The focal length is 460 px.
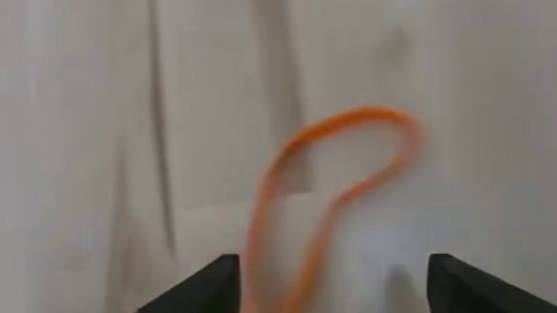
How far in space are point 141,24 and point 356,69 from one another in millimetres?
74

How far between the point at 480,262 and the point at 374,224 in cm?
3.3

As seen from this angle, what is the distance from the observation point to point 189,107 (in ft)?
0.491

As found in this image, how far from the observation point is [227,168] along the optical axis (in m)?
0.143

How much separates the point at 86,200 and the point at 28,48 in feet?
0.192

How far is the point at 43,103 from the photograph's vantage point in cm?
15.3

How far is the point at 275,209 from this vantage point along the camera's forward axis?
0.138 meters

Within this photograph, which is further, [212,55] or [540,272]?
[212,55]

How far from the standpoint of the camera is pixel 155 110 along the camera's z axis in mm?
150

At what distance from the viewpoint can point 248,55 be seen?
0.154m

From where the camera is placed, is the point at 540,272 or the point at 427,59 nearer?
the point at 540,272

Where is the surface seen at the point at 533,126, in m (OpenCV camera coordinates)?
(0.081, -0.010, 0.142)

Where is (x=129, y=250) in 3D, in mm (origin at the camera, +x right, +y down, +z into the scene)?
(-45, 28, 136)

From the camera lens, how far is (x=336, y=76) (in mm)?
151

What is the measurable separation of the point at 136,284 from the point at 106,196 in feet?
0.094

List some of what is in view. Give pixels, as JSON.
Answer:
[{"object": "lone orange band", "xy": [317, 219]}]

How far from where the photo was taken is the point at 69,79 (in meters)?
0.155
